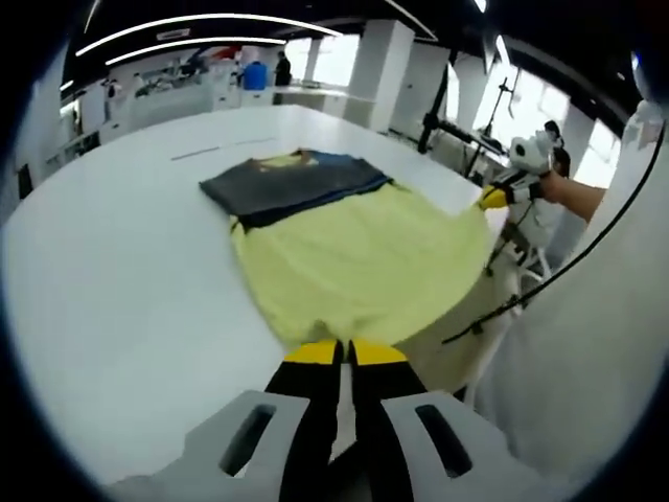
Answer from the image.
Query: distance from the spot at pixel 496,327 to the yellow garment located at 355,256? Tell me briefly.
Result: Approximately 131.9 centimetres.
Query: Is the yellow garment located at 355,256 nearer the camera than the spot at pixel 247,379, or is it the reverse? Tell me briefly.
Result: The spot at pixel 247,379, it seems.
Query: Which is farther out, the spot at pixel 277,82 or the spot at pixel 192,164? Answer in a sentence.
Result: The spot at pixel 277,82 is farther.
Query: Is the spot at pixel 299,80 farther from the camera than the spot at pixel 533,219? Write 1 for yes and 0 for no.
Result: 1
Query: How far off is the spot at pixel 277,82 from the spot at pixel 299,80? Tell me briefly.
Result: Straight line: 107.0 centimetres.
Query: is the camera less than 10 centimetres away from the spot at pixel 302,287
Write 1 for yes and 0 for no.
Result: 0
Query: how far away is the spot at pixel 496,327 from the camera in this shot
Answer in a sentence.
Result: I'd say 106.4 centimetres.
